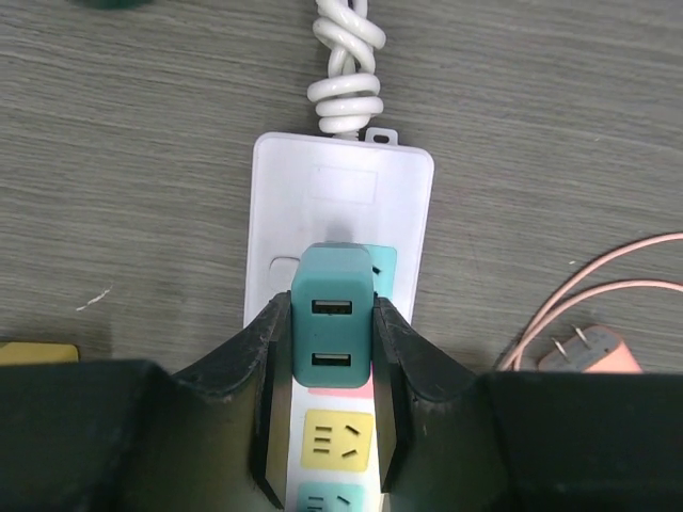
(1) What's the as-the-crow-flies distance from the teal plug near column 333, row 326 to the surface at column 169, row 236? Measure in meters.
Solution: 0.121 meters
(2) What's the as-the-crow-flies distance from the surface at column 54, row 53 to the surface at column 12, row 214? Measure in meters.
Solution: 0.081 meters
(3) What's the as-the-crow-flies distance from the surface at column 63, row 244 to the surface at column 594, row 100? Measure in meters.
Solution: 0.276 meters
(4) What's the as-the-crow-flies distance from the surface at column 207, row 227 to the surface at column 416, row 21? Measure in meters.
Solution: 0.141 meters
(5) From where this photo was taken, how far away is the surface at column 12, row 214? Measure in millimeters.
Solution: 205 millimeters
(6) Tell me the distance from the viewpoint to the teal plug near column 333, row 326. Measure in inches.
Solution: 5.2 inches
